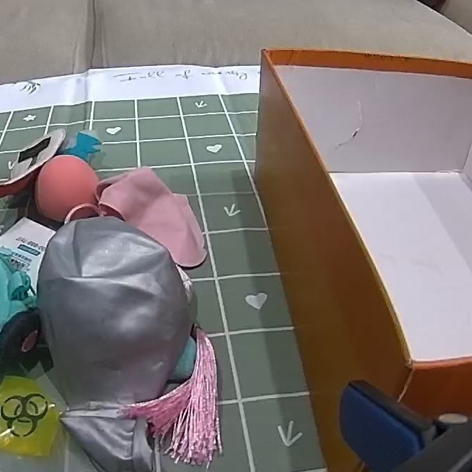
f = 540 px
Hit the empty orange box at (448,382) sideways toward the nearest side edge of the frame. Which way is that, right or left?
right

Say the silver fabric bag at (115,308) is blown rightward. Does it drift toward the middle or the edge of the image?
the middle

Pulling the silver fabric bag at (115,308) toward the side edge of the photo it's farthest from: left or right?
right

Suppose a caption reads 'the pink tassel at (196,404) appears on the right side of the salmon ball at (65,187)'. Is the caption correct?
yes

